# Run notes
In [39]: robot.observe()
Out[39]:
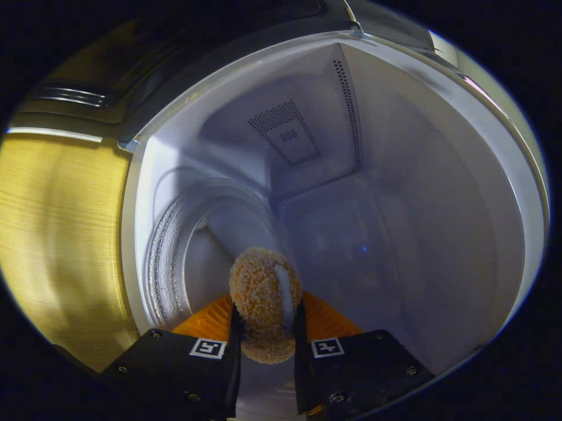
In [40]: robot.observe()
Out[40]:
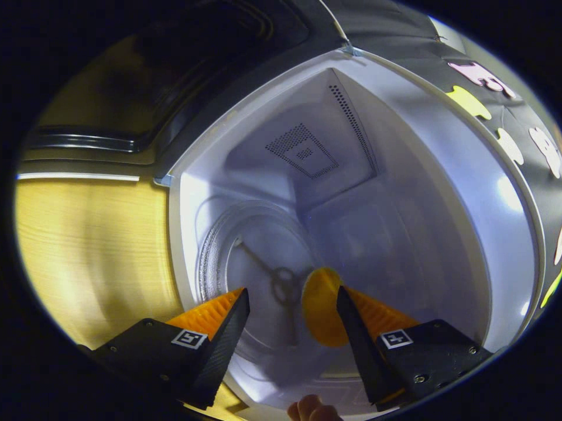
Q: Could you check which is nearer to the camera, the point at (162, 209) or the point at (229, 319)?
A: the point at (229, 319)
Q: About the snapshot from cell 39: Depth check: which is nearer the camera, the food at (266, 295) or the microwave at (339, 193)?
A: the food
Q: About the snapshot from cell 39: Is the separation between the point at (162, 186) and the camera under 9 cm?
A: no
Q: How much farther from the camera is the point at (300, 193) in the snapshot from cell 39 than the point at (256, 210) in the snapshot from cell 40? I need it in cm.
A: 9.1 cm
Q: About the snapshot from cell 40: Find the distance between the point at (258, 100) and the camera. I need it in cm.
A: 11.8 cm
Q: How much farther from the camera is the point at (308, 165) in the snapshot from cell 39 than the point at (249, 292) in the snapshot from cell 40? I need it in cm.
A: 9.6 cm
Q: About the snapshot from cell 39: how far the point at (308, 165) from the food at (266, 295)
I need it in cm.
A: 21.2 cm
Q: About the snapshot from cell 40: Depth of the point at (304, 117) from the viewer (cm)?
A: 14.9 cm
